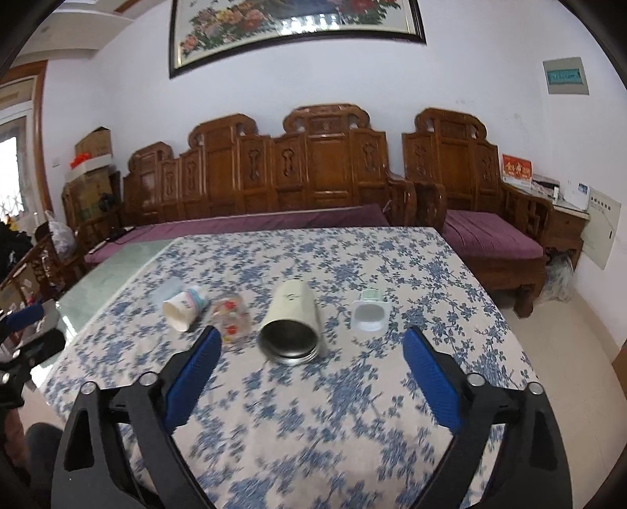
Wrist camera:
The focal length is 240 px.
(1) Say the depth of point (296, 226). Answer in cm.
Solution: 119.7 cm.
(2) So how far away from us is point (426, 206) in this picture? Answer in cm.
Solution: 93.8 cm.
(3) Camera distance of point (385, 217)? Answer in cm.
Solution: 122.6 cm.
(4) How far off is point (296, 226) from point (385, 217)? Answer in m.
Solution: 0.470 m.
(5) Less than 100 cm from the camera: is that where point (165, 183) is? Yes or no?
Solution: No.
